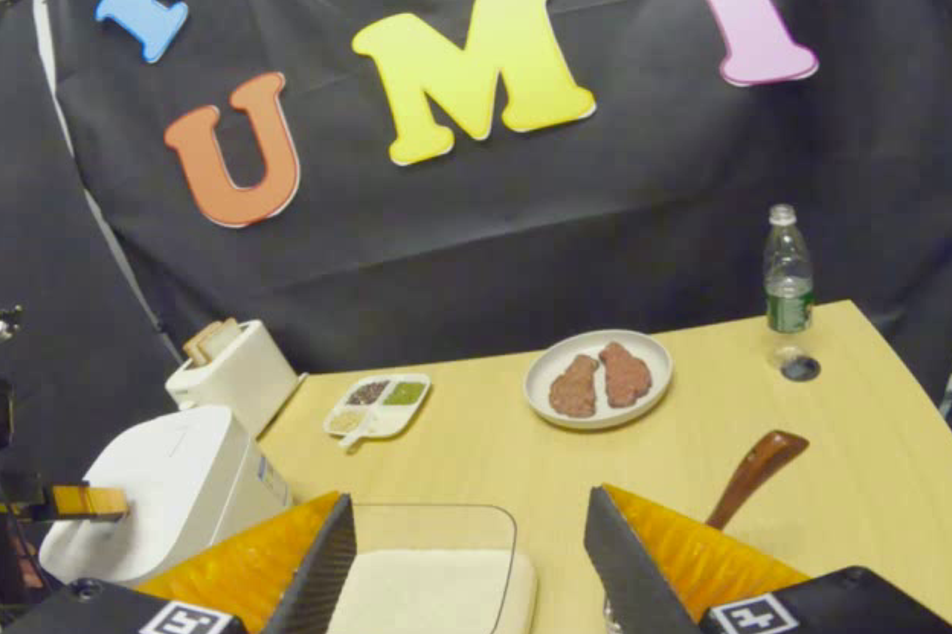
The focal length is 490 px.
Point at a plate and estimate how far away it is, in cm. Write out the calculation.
Location: (582, 346)
Edge pixels: (525, 390), (672, 369)
Size in pixels = sqrt((672 - 525)**2 + (390 - 369)**2) = 148 px
Physical size ~ 20.6 cm
Distance from the camera = focal length * physical size / size in pixels = 490 * 20.6 / 148 = 68.2 cm
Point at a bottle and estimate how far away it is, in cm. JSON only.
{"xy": [784, 258], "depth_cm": 48.1}
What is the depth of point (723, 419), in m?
0.498
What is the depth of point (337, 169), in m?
0.856
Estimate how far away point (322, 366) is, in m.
1.024
